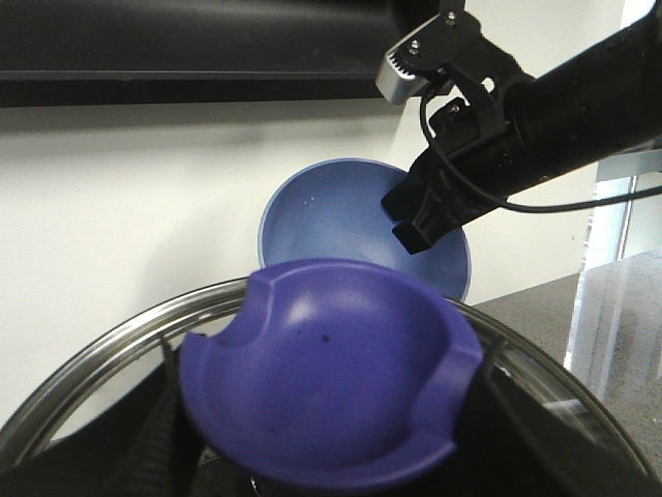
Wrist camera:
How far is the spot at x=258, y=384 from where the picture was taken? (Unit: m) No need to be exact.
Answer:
0.10 m
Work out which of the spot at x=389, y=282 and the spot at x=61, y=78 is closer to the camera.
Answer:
The spot at x=389, y=282
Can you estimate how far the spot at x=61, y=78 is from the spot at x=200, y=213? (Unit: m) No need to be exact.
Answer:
0.18 m
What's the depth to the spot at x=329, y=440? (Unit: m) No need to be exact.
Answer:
0.09 m
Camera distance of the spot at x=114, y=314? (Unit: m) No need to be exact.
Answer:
0.48 m
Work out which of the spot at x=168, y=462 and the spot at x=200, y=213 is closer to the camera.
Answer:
The spot at x=168, y=462
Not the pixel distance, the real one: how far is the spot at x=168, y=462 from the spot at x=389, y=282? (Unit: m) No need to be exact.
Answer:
0.06 m
